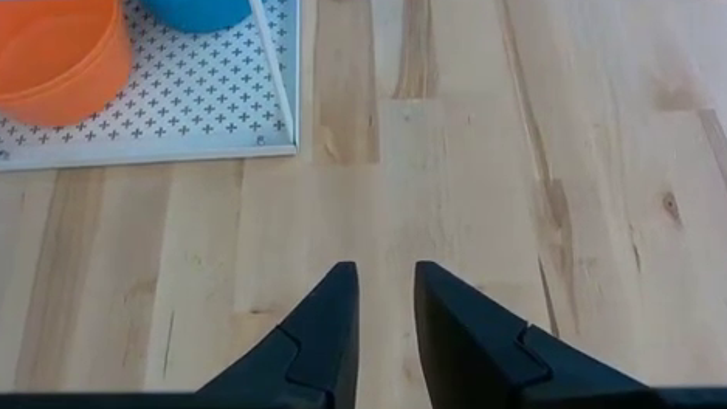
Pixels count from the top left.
[INFO] depth at the surface at (285, 16): 37cm
[INFO] depth at the surface at (698, 168): 32cm
[INFO] depth at the surface at (273, 244): 30cm
[INFO] depth at the surface at (433, 231): 30cm
